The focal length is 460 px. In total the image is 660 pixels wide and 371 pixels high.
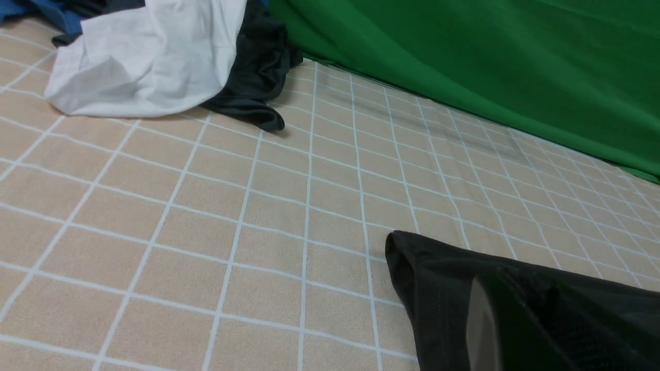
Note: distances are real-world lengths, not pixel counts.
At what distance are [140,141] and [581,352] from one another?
34.7cm

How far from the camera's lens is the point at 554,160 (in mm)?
677

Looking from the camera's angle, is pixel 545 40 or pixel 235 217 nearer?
pixel 235 217

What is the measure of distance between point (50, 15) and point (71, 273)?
314 mm

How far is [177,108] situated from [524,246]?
34.4 cm

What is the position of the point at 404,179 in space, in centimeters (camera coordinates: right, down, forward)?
(8.3, -0.7, 46.9)

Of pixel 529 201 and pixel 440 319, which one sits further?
pixel 529 201

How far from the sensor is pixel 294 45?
65.7 cm

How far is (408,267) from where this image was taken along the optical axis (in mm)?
329

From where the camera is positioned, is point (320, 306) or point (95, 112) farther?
point (95, 112)

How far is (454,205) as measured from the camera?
0.46 metres

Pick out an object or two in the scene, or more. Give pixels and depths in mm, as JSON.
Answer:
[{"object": "stitched hem", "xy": [438, 299], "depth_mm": 310}]

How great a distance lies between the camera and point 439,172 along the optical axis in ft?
1.67

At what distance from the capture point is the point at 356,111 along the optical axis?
56.6 cm

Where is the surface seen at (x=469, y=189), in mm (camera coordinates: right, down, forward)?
(160, 4, 501)

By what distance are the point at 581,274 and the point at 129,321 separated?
0.39 meters

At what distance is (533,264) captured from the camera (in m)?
0.41

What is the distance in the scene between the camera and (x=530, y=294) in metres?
0.10
